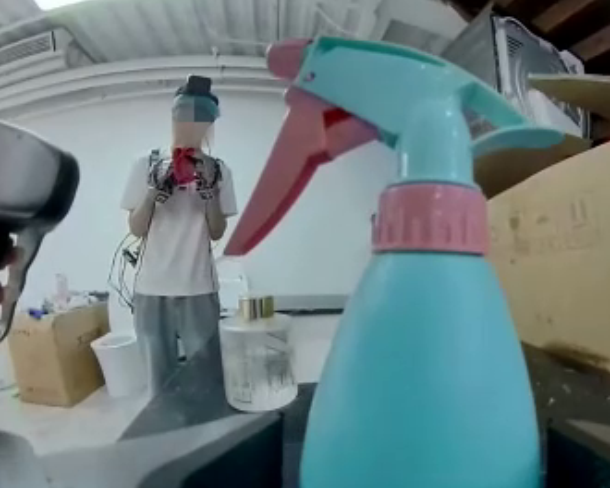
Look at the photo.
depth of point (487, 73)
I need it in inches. Its depth is about 31.0 in.
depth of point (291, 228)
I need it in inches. I'd say 100.1 in.
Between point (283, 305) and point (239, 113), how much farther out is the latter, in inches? Something like 72.7 in.
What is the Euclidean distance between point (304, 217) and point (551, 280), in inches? 91.4 in
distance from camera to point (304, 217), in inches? Around 100.6 in.
